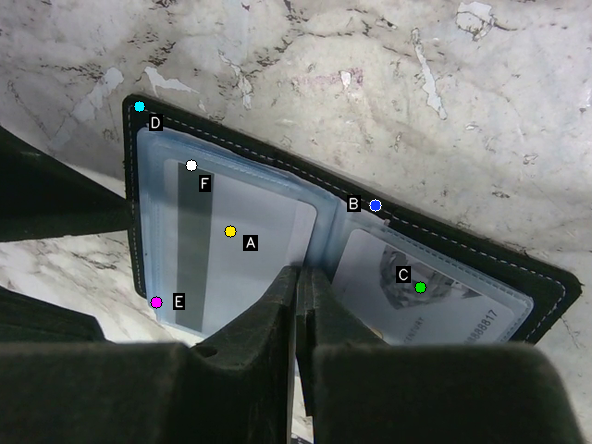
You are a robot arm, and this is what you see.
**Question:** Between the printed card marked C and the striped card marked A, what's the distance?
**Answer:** Approx. 7.0 cm.

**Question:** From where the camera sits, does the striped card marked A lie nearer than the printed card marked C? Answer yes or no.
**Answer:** No.

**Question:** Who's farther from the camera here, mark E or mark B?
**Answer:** Mark E.

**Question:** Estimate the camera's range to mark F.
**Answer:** Approx. 14.1 cm.

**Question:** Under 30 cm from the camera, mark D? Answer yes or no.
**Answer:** Yes.

